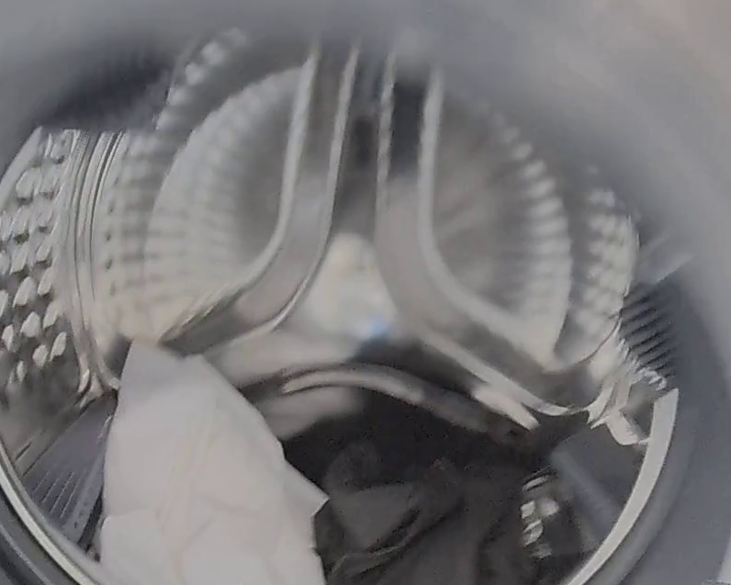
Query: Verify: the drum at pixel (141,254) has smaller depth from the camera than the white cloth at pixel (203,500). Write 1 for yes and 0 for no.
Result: 0
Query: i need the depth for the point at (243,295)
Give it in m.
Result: 0.385
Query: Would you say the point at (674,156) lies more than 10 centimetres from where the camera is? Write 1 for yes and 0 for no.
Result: 0
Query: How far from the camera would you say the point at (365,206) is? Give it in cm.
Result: 35.1
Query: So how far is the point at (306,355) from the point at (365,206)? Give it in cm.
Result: 12.7
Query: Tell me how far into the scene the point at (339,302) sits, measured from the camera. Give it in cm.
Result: 37.6
